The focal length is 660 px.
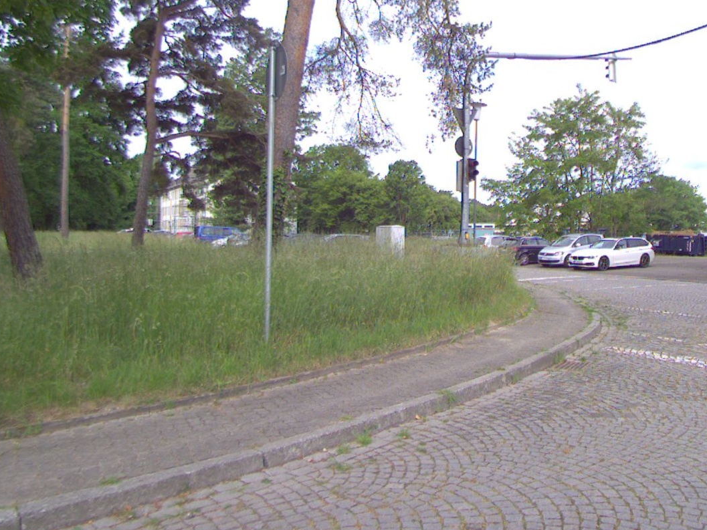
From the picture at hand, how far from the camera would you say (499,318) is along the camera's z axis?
10.5m

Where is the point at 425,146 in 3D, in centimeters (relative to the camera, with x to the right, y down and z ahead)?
(161, -255, 1451)

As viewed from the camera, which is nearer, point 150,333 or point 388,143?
point 150,333

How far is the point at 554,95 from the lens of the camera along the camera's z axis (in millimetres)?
40720

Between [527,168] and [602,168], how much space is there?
792 cm

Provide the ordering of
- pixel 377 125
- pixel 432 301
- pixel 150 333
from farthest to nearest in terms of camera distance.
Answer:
pixel 377 125
pixel 432 301
pixel 150 333

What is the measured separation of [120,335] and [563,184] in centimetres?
3825

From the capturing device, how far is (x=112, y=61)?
26.9 metres

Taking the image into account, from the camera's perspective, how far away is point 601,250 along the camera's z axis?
96.0 ft

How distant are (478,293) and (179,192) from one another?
69.9 feet

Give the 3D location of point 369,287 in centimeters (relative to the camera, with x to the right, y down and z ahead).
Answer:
(22, 27, 868)

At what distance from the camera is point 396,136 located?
15.0 metres

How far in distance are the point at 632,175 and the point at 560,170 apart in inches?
189

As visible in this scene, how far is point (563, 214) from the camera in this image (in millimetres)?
37848

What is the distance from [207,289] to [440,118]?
6.80m

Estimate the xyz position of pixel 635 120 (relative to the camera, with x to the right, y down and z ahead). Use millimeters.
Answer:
(18747, -9199, 41759)

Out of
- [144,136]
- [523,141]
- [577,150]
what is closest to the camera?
[144,136]

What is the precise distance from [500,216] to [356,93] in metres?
27.8

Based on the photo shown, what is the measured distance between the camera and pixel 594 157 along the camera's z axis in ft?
126

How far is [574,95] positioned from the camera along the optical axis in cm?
4038

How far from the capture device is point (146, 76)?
2765cm

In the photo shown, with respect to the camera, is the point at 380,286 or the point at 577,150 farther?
the point at 577,150

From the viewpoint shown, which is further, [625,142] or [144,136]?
[625,142]
